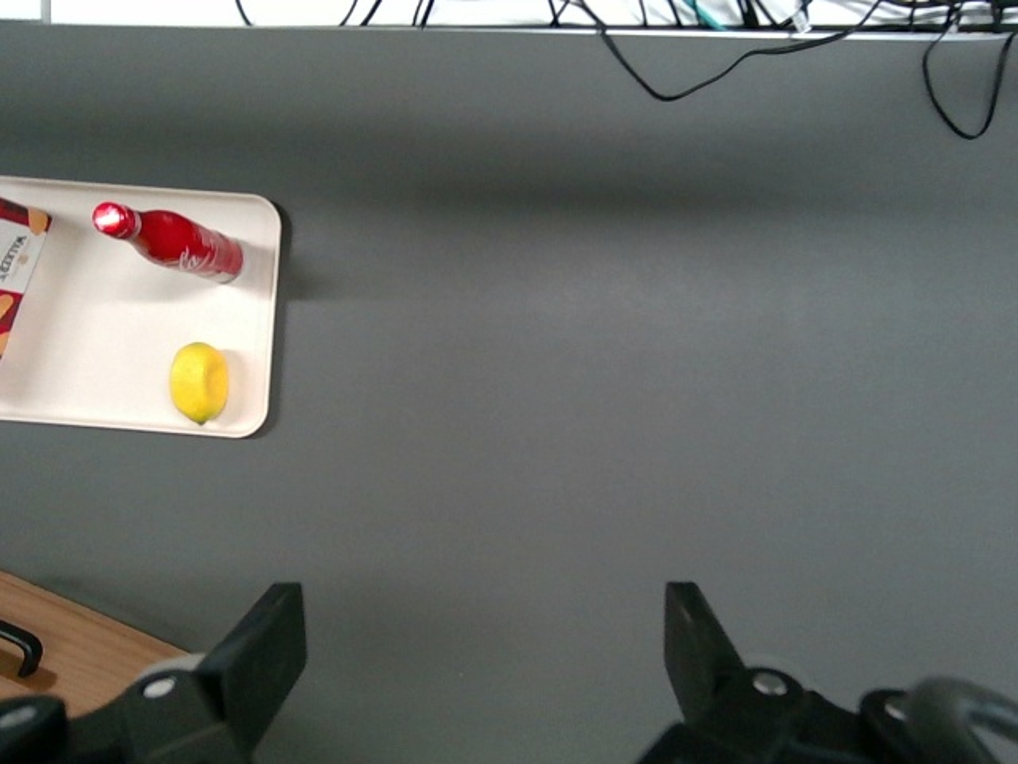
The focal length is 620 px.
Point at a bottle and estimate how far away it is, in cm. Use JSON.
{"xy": [167, 239], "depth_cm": 53.9}
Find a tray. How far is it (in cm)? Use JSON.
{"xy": [107, 317], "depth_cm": 67.2}
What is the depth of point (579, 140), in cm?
68.0
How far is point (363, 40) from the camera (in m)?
0.677
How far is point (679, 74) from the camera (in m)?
0.682
